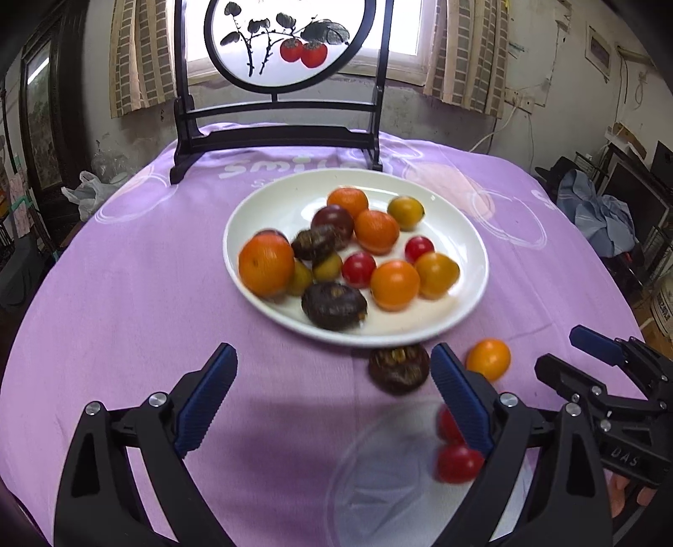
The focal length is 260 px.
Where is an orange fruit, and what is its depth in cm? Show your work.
Location: (396, 282)
Endpoints: (374, 299), (415, 270)
Size in pixels = sqrt((415 - 374)**2 + (299 - 270)**2) = 50 px
Real size ~ 3.9 cm
Distance from the camera = focal length * real size / size in pixels = 260 * 3.9 / 50 = 20.3 cm
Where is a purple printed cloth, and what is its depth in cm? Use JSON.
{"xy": [307, 456], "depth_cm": 13.3}
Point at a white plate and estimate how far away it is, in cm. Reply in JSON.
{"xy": [286, 205], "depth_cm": 29.4}
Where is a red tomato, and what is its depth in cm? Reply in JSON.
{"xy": [417, 245], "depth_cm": 22.6}
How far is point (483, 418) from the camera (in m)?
0.062
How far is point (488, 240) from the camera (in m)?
0.292
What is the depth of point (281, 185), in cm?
29.6
